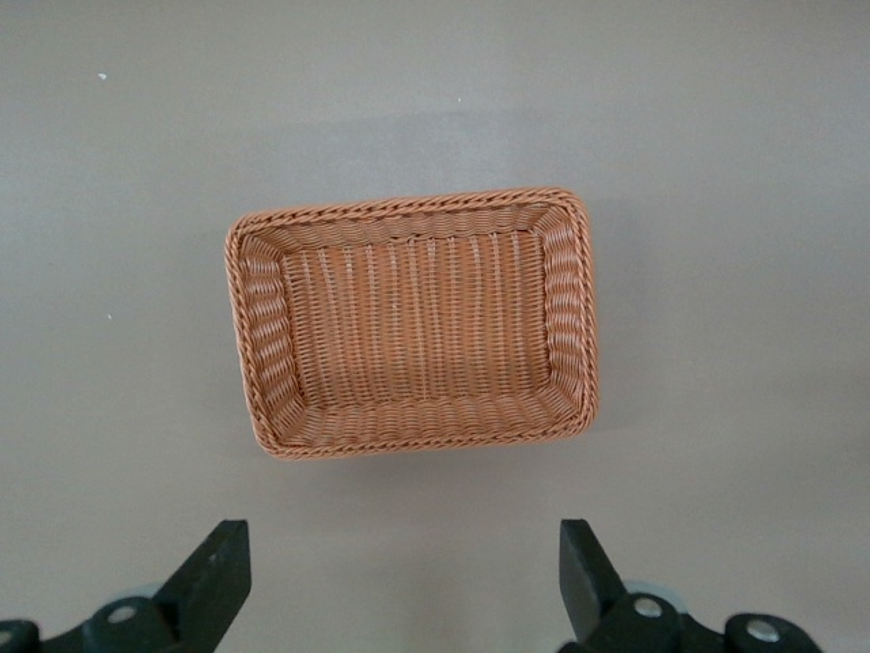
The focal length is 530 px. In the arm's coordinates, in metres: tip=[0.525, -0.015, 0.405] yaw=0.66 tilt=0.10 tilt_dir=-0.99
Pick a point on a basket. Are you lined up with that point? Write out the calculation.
Basket: pixel (405, 323)
Going straight down, the gripper lands at: (432, 321)
Offset right in the image ~ -0.028 m
Offset up in the image ~ -0.001 m
Image right, in the arm's axes = (cos(yaw), sin(yaw)) = (cos(0.66), sin(0.66)) = (0.790, 0.613)
Image up, in the arm's axes = (-sin(yaw), cos(yaw)) = (-0.613, 0.790)
Move = offset right * image right + offset up * image up = -0.028 * (0.790, 0.613) + (-0.001) * (-0.613, 0.790) = (-0.022, -0.018) m
Target = tip + move = (0.525, -0.015) + (-0.022, -0.018) = (0.503, -0.033) m
Length of the move = sqrt((-0.022)**2 + (-0.018)**2) = 0.028 m
Lined up (within 0.02 m)? 0.028 >= 0.02, so no
